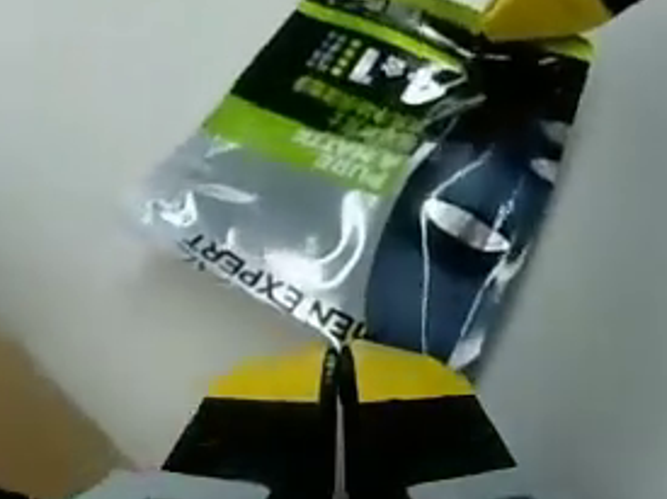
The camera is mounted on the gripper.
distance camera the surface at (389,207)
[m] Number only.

0.157

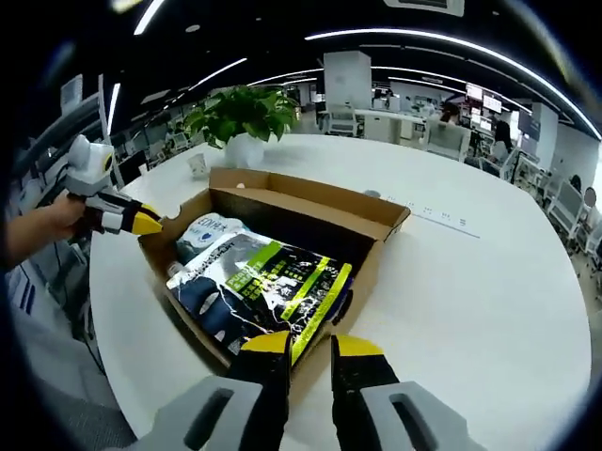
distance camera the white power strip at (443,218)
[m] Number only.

0.338

